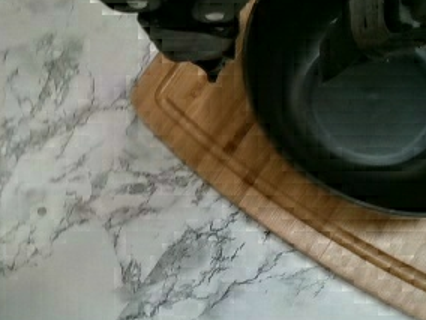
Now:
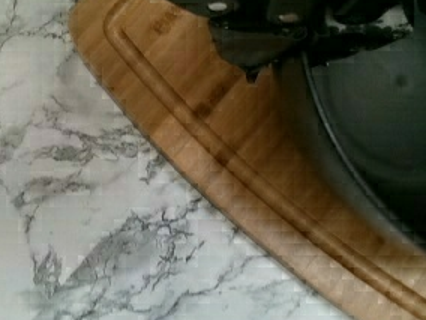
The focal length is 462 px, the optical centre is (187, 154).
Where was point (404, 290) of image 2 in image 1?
[403, 266]
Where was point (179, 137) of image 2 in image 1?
[215, 167]
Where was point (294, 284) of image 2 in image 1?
[318, 271]
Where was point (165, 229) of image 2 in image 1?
[214, 236]
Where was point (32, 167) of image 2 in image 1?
[114, 200]
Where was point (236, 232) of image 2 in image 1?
[268, 234]
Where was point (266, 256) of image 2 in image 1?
[292, 250]
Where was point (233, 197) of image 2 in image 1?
[260, 207]
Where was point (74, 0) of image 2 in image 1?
[133, 81]
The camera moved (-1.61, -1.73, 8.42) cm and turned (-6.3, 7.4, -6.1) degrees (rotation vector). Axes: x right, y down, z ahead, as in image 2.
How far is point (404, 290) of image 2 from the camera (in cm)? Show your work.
In image 1: (403, 266)
Lens distortion: small
Without the rotation = (403, 266) rotated by (6.3, -7.4, 6.1) degrees = (321, 227)
Parallax in x = 321 - 404 = -83 px
Pixels from centre = 321 - 187 = 134 px
Depth = (focal length × move right - pixels from centre × move ahead) / parallax = (462 × (-1.61) - 134 × 8.42) / (-83) = (-743.82 - 1128.28) / (-83) = -1872.1 / (-83) = 22.6 cm
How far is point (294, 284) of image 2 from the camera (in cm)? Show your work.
In image 1: (318, 271)
Lens distortion: small
Without the rotation = (318, 271) rotated by (6.3, -7.4, 6.1) degrees = (244, 225)
Parallax in y = 225 - 284 = -59 px
Pixels from centre = 225 - 154 = 71 px
Depth = (focal length × move down - pixels from centre × move ahead) / parallax = (462 × (-1.73) - 71 × 8.42) / (-59) = (-799.26 - 597.82) / (-59) = -1397.08 / (-59) = 23.7 cm
